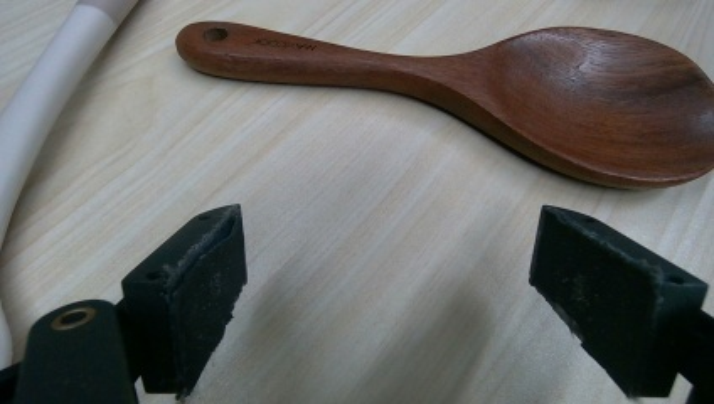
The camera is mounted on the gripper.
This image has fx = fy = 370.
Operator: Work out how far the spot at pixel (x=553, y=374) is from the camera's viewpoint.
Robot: Roughly 107 millimeters
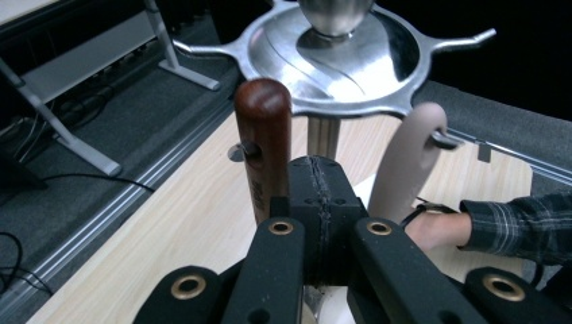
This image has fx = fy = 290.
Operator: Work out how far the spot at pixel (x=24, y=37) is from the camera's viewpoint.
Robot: Roughly 834 millimeters
